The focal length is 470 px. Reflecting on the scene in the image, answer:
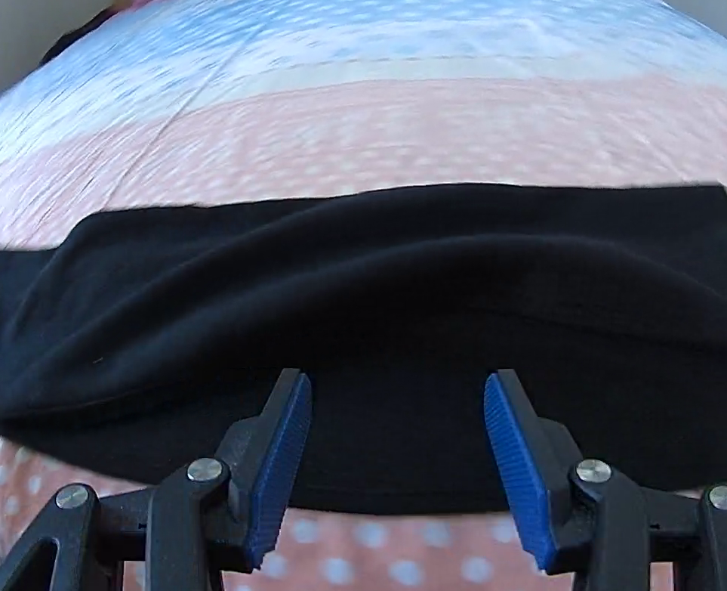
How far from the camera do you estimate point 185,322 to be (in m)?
0.209

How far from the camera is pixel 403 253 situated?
7.42 inches

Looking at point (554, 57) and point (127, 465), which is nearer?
point (127, 465)

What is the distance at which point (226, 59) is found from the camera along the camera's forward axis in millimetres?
556

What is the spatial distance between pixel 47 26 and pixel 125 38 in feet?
5.007

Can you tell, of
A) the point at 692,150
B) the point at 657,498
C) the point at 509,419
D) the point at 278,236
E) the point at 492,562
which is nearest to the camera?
the point at 657,498

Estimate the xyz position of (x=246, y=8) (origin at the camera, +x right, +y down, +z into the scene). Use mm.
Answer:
(-253, -583, 804)

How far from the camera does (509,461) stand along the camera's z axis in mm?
91

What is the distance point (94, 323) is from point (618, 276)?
9.94 inches

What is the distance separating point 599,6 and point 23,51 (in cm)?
234.9

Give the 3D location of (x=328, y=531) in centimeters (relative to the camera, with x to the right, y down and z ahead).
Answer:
(-1.5, 9.2, 16.4)

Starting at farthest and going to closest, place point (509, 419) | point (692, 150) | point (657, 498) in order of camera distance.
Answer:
point (692, 150) > point (509, 419) > point (657, 498)

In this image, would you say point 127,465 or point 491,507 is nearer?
point 491,507

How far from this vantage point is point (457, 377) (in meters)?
0.180

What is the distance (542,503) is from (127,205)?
1.191 feet

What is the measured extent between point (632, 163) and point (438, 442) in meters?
0.229

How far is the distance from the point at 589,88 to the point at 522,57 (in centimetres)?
10.4

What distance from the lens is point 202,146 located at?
38.1 centimetres

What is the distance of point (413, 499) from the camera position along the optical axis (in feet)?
0.542

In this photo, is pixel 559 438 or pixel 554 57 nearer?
pixel 559 438

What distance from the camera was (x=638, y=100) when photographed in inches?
13.41

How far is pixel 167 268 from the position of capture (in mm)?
245

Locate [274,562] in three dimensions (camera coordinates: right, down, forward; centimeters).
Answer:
(-3.6, 10.5, 15.9)
